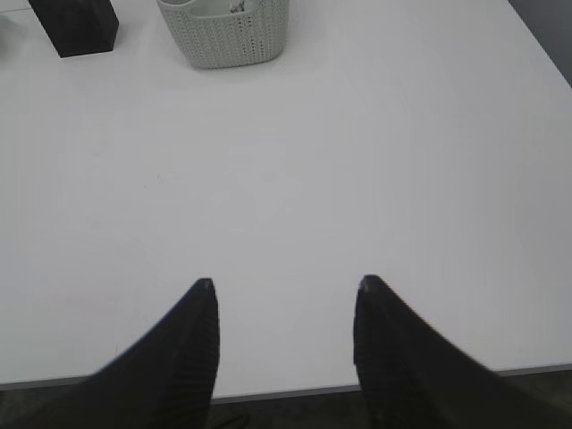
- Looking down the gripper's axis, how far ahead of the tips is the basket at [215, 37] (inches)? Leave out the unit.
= 17.2
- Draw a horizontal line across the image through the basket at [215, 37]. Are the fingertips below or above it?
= below
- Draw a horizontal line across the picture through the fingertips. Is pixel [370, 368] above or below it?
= below
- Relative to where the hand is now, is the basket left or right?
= left
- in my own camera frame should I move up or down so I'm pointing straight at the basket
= up
